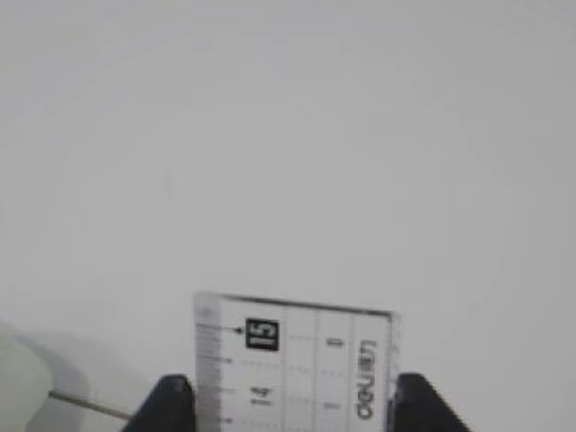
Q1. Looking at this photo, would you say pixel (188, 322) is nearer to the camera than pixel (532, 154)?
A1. yes

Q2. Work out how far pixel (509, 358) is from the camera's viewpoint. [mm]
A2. About 341mm.

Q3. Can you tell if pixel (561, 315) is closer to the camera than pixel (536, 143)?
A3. yes

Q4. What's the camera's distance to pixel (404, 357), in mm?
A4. Around 347mm.

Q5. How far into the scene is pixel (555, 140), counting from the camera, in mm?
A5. 478mm, roughly.

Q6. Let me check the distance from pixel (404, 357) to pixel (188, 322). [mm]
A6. 111mm

